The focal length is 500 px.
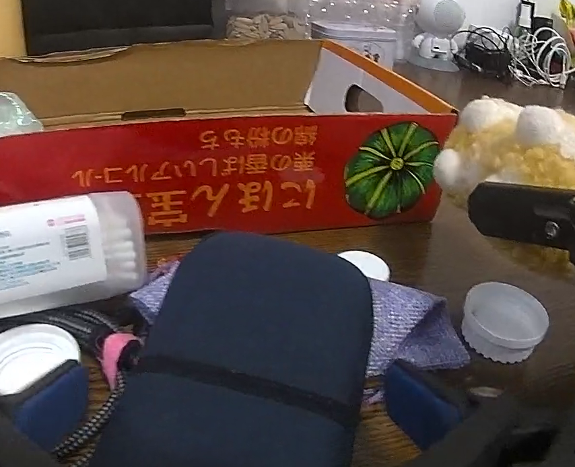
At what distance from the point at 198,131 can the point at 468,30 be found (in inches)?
26.14

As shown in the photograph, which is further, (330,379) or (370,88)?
(370,88)

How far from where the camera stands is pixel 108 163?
0.226 meters

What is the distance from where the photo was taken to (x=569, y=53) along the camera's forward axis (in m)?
0.749

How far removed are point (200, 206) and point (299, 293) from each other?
0.108m

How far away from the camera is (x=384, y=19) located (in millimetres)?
689

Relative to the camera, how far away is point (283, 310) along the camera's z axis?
0.157 meters

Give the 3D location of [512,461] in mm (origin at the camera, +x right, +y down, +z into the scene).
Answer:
(44, 43, 83)

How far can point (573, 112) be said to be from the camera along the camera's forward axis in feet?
2.028

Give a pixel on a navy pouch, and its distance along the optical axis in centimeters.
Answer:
(260,324), 15.1 centimeters

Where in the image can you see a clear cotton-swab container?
(38, 256)

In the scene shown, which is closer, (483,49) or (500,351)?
(500,351)

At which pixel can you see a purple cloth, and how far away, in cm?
(415, 324), 20.1 cm

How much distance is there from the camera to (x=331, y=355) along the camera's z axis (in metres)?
0.149

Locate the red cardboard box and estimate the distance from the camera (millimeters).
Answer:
(173, 188), 244 millimeters

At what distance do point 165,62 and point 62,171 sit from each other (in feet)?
0.768

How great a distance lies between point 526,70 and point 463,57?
114mm

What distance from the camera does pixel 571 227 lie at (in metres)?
0.129

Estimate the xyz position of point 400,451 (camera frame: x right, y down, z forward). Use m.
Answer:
(0.041, 0.076, 0.163)

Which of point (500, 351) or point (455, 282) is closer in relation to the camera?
point (500, 351)

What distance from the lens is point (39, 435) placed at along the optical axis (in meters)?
0.101
